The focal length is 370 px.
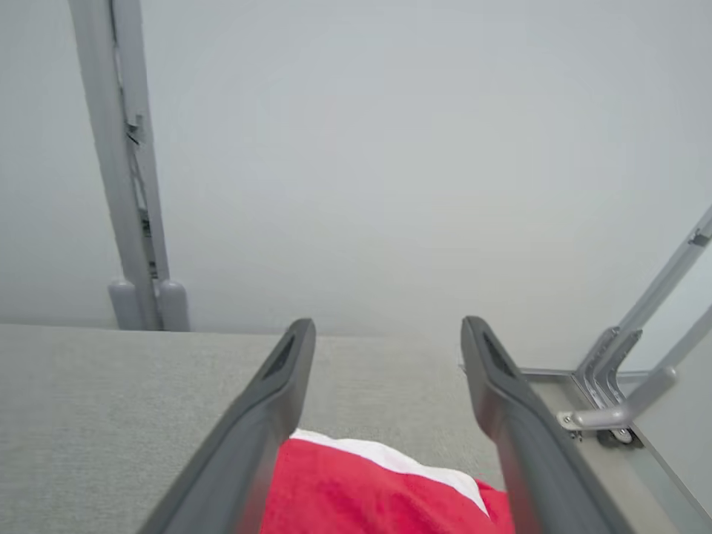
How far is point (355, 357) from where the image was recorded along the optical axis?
0.418 metres

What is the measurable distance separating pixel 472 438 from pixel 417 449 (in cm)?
6.2

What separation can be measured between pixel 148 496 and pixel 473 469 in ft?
0.834

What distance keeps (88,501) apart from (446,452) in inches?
10.67

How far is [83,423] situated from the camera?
28.9 centimetres

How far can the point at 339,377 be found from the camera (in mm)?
385

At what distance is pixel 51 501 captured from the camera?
238 mm

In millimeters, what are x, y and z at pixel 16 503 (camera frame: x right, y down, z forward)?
(-214, 149, 232)

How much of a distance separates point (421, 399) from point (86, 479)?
282 mm

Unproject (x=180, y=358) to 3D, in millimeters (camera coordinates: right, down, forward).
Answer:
(-170, 89, 367)

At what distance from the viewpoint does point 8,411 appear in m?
0.286

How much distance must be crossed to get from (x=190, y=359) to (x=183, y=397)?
49mm

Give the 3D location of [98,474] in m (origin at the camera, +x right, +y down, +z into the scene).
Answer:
(-0.178, 0.143, 0.258)

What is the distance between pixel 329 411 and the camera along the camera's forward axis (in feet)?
1.121

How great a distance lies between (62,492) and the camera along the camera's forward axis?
0.797 feet

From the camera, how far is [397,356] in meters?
0.437

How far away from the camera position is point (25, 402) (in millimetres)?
296

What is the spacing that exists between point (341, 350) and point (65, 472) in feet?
0.830
